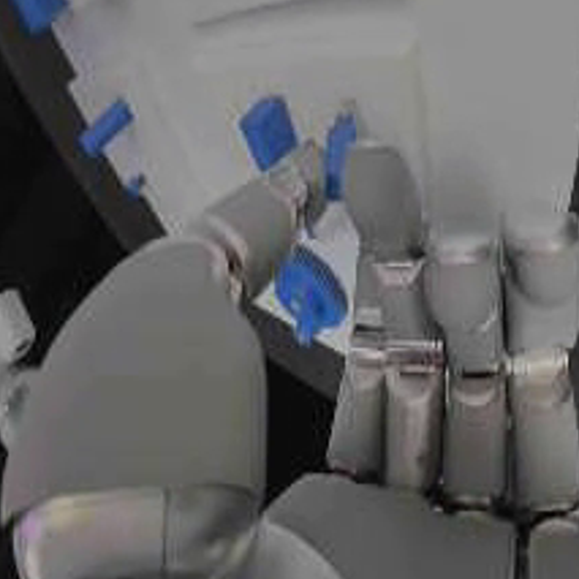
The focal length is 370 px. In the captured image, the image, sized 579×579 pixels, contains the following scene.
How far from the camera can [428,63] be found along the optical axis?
101 millimetres

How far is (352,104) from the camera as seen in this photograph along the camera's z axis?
12.0 centimetres

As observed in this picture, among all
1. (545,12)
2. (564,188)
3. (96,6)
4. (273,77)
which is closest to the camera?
(545,12)

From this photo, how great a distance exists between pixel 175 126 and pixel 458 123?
176 millimetres

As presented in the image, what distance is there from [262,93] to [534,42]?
10.4 cm

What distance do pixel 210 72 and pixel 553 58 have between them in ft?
0.455

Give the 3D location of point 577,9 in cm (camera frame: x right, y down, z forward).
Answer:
(7.1, -5.5, 6.3)

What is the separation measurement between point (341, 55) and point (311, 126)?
0.032 meters

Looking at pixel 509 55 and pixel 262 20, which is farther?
pixel 262 20

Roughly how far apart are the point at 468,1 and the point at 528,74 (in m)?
0.024

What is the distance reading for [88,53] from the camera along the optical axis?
24.3 centimetres

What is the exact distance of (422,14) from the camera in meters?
0.091

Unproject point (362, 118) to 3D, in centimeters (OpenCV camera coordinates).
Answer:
(2.5, -4.7, 12.0)

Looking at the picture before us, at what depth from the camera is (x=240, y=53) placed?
142 millimetres

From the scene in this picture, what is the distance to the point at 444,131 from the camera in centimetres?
11.3

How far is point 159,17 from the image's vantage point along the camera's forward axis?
164 mm

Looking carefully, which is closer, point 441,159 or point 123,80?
point 441,159

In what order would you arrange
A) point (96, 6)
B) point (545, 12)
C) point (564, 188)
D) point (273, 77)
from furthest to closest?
point (96, 6) → point (273, 77) → point (564, 188) → point (545, 12)

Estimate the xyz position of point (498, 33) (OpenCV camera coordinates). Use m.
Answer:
(0.057, -0.056, 0.081)

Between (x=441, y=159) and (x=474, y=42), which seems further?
(x=441, y=159)

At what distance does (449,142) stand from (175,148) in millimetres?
188

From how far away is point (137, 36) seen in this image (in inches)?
7.37

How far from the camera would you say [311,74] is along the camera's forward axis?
0.122 metres
